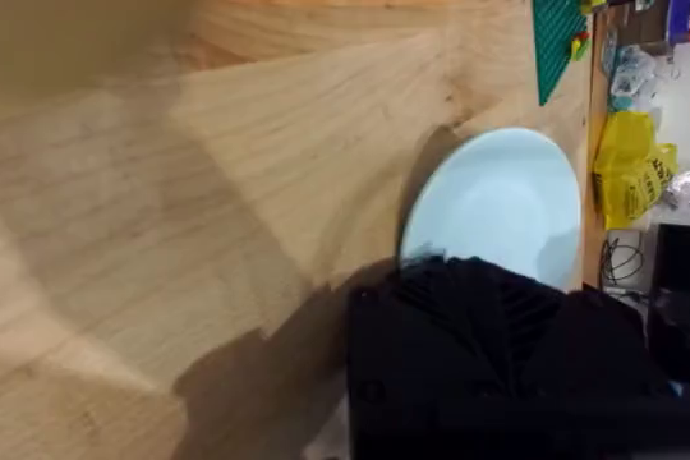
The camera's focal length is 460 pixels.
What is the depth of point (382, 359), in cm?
13.2
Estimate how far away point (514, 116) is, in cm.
30.7
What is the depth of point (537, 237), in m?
0.214
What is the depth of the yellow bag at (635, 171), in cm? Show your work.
Actual span ~ 35.4 cm
Endpoints: (631, 112), (638, 216)
Span in pixels = sqrt((638 - 631)**2 + (216 - 112)**2) = 104 px
Distance from the camera = focal length * actual span / span in pixels = 460 * 35.4 / 104 = 156.6 cm
